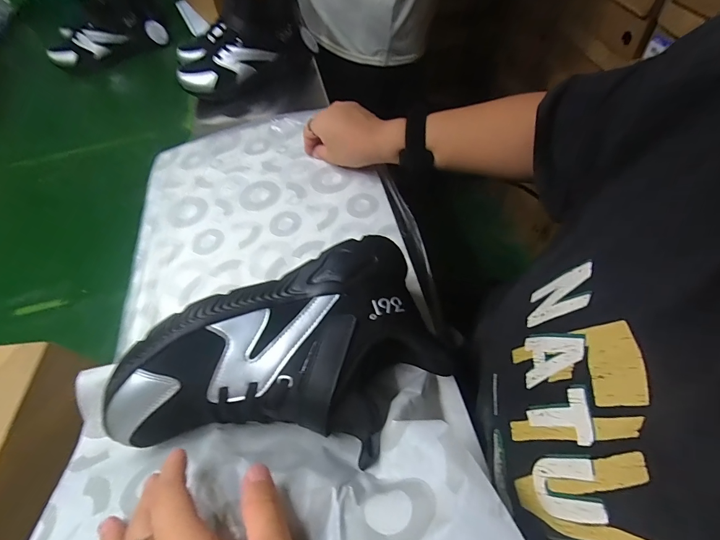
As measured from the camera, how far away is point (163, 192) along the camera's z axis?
44.8 cm

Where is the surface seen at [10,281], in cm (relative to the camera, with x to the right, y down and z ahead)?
(-46.3, 1.5, 47.3)

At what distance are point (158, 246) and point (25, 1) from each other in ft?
3.270

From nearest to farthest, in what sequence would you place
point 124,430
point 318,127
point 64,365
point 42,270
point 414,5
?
point 124,430
point 64,365
point 318,127
point 42,270
point 414,5

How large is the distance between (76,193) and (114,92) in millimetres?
390

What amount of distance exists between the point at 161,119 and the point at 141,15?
0.214m

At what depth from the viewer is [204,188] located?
0.442 meters

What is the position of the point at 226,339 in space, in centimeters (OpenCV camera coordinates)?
(-8.9, 4.6, 24.1)

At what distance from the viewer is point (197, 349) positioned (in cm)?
23.6

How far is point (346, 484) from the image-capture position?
0.686 ft

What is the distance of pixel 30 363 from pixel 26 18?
3.625 ft

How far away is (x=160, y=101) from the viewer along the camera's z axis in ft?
2.789

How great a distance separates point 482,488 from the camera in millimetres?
173

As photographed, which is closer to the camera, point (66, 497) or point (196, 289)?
point (66, 497)

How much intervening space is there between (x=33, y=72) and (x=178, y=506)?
4.120 feet

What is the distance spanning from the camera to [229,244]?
0.392 m

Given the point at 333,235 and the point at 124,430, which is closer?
the point at 124,430

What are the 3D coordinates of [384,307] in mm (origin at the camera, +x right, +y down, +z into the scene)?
(17, 26, 261)

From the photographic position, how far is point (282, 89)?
0.646 meters

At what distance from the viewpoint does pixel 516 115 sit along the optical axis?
342mm

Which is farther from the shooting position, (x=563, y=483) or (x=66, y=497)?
(x=66, y=497)

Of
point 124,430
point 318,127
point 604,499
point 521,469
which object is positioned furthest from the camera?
point 318,127

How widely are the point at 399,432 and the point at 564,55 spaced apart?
3.001 feet
